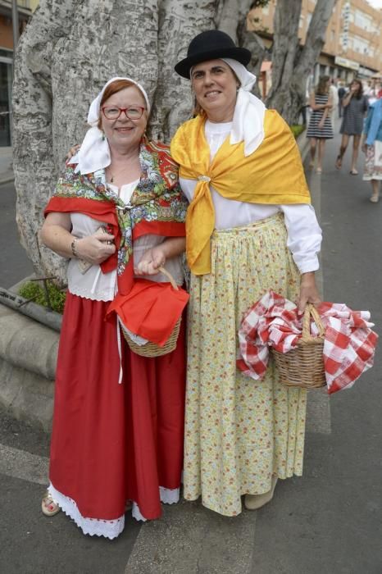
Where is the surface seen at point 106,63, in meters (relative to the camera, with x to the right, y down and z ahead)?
(-0.46, -1.23, 3.00)

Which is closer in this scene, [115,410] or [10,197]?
[115,410]

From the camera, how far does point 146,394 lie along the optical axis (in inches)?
92.7

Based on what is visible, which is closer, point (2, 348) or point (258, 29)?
point (2, 348)

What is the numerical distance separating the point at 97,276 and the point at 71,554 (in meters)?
1.26

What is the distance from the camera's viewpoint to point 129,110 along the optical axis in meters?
2.15

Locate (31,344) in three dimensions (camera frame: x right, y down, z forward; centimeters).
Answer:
(-95, 34, 326)

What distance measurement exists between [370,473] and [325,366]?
3.72ft

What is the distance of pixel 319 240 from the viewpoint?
226 centimetres

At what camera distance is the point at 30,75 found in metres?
3.45

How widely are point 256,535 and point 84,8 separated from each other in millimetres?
2849

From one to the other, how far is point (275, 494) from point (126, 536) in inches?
31.2

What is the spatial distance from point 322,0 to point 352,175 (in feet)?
17.3

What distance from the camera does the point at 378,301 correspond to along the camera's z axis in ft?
17.4

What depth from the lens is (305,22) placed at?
146ft

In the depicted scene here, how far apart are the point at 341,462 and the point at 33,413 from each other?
5.99 ft

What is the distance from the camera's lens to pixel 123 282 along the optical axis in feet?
7.25

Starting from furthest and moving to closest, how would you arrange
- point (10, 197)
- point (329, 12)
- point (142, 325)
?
point (329, 12) → point (10, 197) → point (142, 325)

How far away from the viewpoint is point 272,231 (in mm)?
2295

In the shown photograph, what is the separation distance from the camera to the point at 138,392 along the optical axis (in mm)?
2332

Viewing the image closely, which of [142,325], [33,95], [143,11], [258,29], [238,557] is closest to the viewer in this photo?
[142,325]

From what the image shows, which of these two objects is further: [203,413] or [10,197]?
[10,197]

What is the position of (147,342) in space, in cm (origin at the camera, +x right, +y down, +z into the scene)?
(-16, 21, 209)
